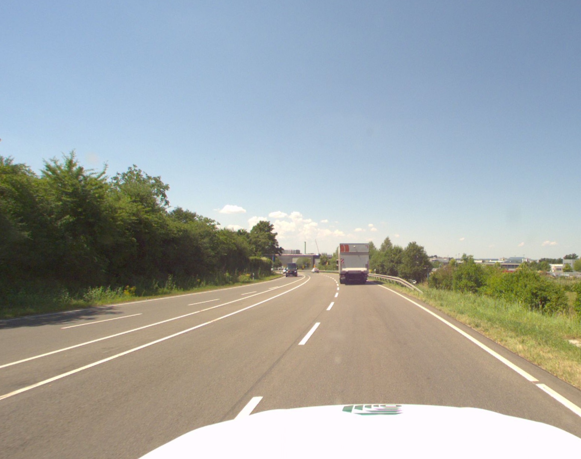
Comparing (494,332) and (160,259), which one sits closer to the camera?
(494,332)

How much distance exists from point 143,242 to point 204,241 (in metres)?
5.81

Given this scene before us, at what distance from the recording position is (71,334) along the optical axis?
10152mm

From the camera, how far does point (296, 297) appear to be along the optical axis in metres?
19.4

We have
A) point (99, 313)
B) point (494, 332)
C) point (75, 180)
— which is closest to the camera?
point (494, 332)

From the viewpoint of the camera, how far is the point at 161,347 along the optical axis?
25.9 ft

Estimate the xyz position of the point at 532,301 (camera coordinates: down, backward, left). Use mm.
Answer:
(5290, -24433, -18546)

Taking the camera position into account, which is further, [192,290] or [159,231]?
[159,231]

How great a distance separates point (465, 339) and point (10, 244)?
23038 millimetres

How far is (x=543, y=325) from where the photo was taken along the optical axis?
7.77m

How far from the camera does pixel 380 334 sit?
805 centimetres

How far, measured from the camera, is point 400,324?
9289 millimetres

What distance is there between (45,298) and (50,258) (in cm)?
417

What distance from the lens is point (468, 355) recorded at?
570 centimetres

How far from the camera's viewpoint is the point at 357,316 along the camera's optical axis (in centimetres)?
1133

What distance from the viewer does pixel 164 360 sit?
21.6ft

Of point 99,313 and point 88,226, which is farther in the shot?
point 88,226

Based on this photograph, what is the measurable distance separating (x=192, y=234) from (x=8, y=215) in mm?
15402

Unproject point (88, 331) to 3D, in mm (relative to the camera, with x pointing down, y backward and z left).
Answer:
(2647, -10498, 5014)

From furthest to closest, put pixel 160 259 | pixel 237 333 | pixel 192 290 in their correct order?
pixel 160 259 > pixel 192 290 > pixel 237 333

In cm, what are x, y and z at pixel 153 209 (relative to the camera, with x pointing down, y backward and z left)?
(-140, -3171, 1018)

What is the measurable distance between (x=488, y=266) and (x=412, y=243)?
28297 mm

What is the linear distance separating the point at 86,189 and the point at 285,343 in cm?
2087
